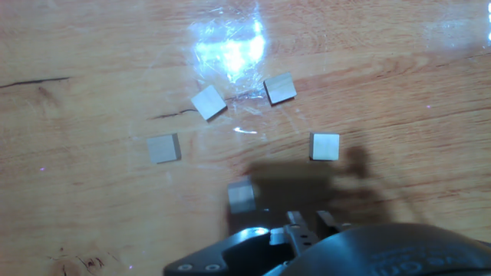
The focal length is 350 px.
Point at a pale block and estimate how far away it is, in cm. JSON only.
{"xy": [278, 84], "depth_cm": 39.0}
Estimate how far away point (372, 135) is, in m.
0.429
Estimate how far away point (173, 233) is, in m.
0.437
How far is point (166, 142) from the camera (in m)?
0.393
